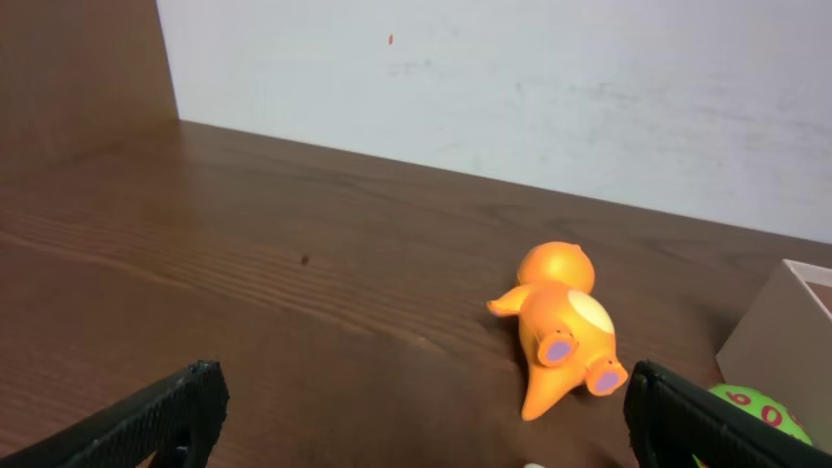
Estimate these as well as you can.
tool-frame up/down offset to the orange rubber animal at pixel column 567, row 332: 10.1 cm down.
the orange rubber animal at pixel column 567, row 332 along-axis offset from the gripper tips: 14.3 cm.
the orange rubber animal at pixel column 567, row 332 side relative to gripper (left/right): Right.
